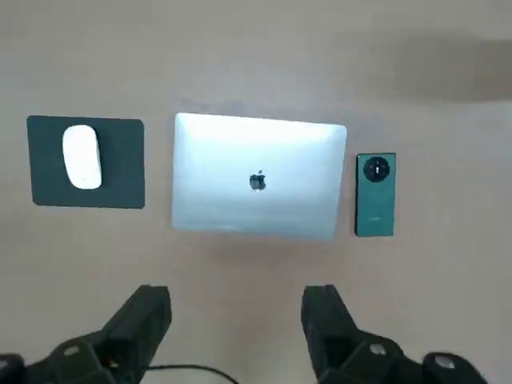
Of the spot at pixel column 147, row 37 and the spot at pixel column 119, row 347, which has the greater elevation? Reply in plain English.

The spot at pixel column 119, row 347 is higher.

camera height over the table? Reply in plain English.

It's 56.8cm up.

